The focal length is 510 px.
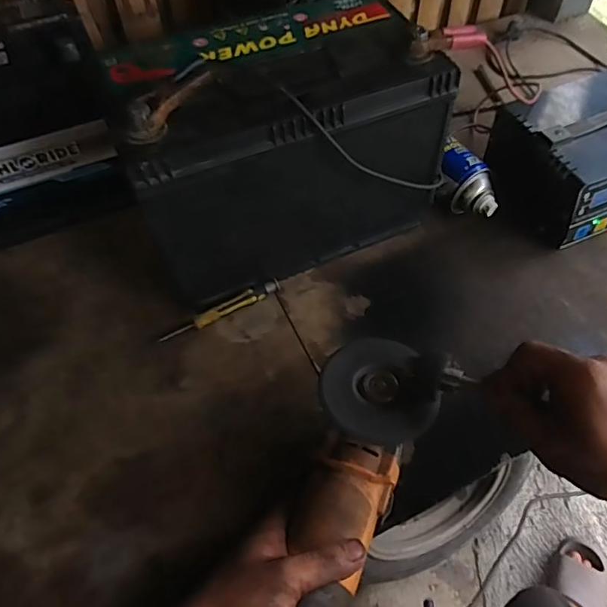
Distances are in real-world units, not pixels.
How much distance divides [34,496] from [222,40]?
443 mm

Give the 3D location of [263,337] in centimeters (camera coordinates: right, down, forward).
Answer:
(-4.0, 3.6, 54.2)

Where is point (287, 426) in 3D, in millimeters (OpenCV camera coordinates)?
(-14, 115, 479)

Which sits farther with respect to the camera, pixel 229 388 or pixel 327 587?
pixel 229 388

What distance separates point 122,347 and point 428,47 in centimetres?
41.4

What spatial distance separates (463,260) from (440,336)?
0.346 ft

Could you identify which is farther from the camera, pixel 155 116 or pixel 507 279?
pixel 507 279

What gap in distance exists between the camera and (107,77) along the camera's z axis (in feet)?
1.51

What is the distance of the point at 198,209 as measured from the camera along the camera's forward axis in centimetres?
46.6

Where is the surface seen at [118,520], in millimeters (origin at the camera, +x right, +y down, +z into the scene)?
(-158, 186, 450)

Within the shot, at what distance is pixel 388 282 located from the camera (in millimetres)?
572

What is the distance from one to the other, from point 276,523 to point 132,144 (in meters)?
0.31

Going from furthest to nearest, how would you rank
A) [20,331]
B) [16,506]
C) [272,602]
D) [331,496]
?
[20,331] > [16,506] > [331,496] > [272,602]

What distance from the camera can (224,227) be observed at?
497mm

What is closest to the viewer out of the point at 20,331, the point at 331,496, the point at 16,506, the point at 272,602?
the point at 272,602

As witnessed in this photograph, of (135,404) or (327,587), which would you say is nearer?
(327,587)

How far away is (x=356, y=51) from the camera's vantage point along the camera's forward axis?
468 millimetres

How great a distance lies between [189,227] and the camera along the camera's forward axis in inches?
18.67

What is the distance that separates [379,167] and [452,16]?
0.56 metres

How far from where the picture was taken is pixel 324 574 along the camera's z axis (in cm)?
32.8

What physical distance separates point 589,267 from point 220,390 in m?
0.43

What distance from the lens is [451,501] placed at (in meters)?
1.22

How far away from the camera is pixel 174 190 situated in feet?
1.43
